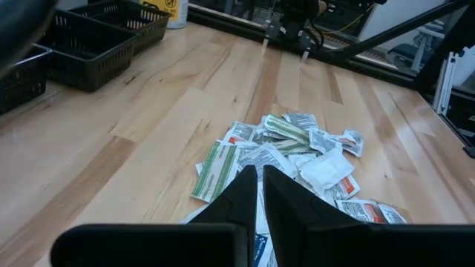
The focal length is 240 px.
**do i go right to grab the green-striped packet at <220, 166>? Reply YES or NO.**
NO.

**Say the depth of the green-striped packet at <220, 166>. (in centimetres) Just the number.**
24.9

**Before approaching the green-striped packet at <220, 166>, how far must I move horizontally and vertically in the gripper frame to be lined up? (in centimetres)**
3.0 to the left, 6.0 down

